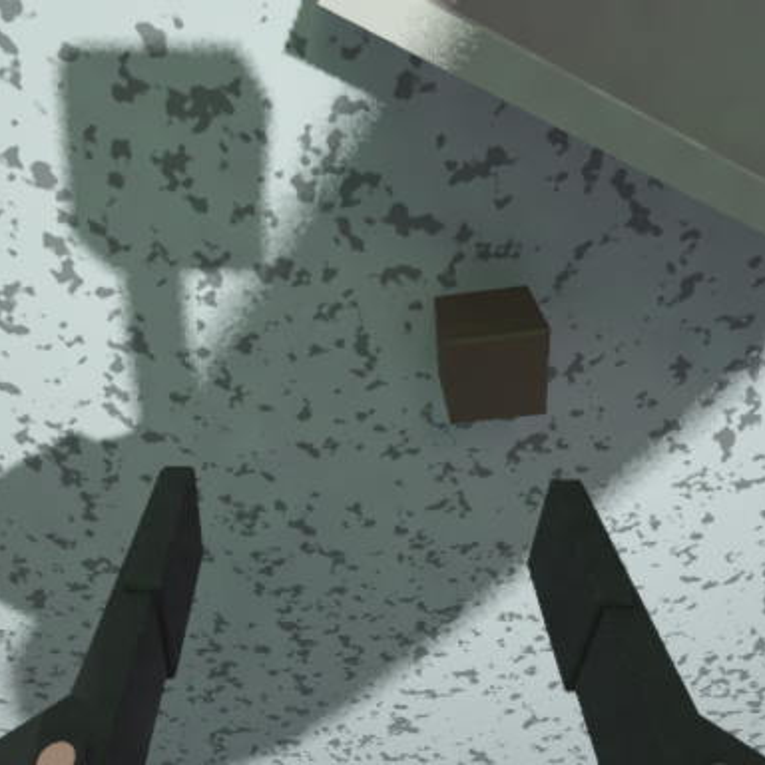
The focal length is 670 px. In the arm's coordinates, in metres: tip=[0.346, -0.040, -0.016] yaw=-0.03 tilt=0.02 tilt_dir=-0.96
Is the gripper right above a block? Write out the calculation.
Block: at (493, 353)
Where the gripper would land: (356, 331)
Offset right in the image ≈ 0.035 m
Offset up in the image ≈ 0.010 m (measured in the arm's xy plane; from this camera angle, the point appears below the landing spot)
Image right, in the arm's axes = (cos(yaw), sin(yaw)) = (cos(-0.03), sin(-0.03)) = (1.000, -0.030)
Image up, in the arm's axes = (-sin(yaw), cos(yaw)) = (0.030, 1.000)
Move = offset right × image right + offset up × image up = 0.035 × (1.000, -0.030) + 0.010 × (0.030, 1.000) = (0.035, 0.009) m
Target = tip + move = (0.346, -0.040) + (0.035, 0.009) = (0.381, -0.031) m
Length of the move = √(0.035² + 0.009²) = 0.036 m
Lined up (within 0.02 m)? 0.036 ≥ 0.02, so no
